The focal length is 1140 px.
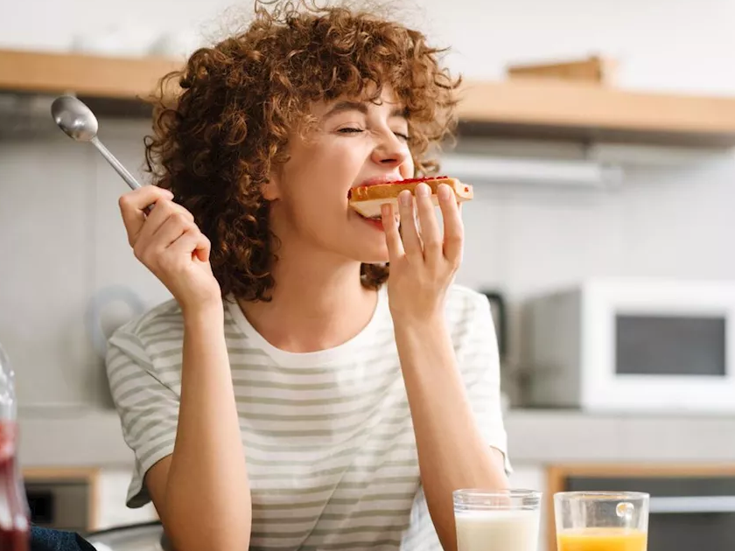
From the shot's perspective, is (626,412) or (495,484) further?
(626,412)

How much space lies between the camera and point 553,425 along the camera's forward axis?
317 cm

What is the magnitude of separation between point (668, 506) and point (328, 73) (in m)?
1.98

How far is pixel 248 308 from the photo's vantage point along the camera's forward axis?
167 cm

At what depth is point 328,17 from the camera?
5.53ft

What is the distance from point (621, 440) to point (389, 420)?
1814 millimetres

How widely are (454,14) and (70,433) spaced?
6.15 feet

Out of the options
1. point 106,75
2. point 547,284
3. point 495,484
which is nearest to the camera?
point 495,484

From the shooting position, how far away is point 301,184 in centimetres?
161

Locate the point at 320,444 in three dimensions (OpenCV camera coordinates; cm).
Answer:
(-6, 23, 153)

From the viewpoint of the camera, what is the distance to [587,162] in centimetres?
377

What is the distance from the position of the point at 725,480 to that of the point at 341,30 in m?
2.09

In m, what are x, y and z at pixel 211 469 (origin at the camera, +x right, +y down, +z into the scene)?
(-0.18, 0.23, 1.35)

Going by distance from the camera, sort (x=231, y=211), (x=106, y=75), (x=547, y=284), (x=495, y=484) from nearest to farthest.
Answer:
1. (x=495, y=484)
2. (x=231, y=211)
3. (x=106, y=75)
4. (x=547, y=284)

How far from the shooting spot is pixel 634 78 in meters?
3.94

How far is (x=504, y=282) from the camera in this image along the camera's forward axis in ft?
12.3

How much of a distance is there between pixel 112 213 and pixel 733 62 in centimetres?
221

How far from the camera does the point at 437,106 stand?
1780mm

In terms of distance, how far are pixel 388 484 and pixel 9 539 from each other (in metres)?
0.87

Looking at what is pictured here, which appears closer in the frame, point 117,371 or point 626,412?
point 117,371

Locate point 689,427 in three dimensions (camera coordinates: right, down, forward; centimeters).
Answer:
(92, 43, 325)

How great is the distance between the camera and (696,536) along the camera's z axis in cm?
311
